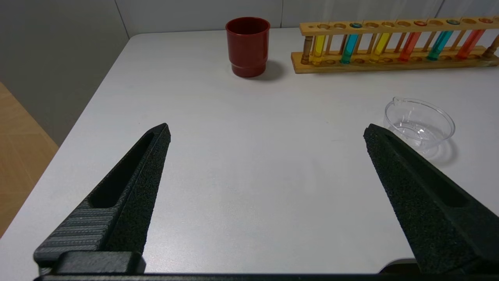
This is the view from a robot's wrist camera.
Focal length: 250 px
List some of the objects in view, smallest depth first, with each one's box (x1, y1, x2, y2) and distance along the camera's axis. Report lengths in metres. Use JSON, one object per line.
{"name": "clear glass dish", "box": [384, 97, 455, 152], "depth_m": 0.392}
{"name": "dark red cup", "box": [225, 17, 270, 77], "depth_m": 0.436}
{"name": "wooden test tube rack", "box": [291, 18, 499, 73], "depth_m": 0.447}
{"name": "colored test tube", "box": [456, 0, 499, 59], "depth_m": 0.466}
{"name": "colored test tube", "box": [427, 31, 453, 60], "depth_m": 0.468}
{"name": "colored test tube", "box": [340, 34, 359, 64], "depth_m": 0.472}
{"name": "colored test tube", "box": [369, 0, 407, 63], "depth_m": 0.476}
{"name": "colored test tube", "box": [398, 0, 440, 62], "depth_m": 0.496}
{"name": "colored test tube", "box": [311, 0, 334, 66], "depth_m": 0.501}

